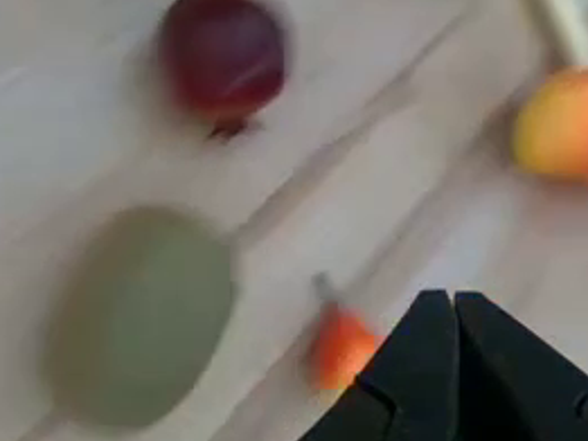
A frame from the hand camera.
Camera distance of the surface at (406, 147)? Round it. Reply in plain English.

The distance between the lens and the surface at (406, 147) is 32 cm.

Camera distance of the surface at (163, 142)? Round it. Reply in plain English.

The distance between the lens and the surface at (163, 142) is 27 cm.

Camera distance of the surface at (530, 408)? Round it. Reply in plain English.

The distance between the lens and the surface at (530, 408) is 7 cm.

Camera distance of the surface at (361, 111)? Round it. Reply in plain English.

The distance between the lens and the surface at (361, 111) is 31 cm.

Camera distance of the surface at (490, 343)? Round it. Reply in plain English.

The distance between the lens and the surface at (490, 343) is 9 cm.

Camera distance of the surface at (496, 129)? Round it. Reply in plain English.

The distance between the lens and the surface at (496, 129) is 34 cm.

